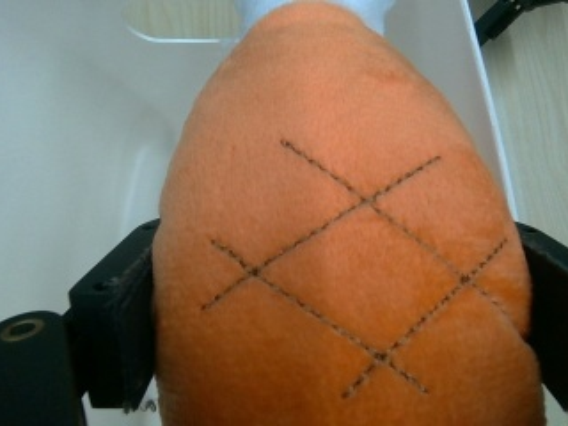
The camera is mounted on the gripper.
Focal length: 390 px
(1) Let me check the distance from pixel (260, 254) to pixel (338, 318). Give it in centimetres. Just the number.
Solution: 1.6
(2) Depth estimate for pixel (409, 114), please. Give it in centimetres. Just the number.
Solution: 6.9
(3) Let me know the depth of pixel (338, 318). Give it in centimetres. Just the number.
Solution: 6.0
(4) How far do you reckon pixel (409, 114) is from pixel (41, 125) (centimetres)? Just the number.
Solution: 19.2
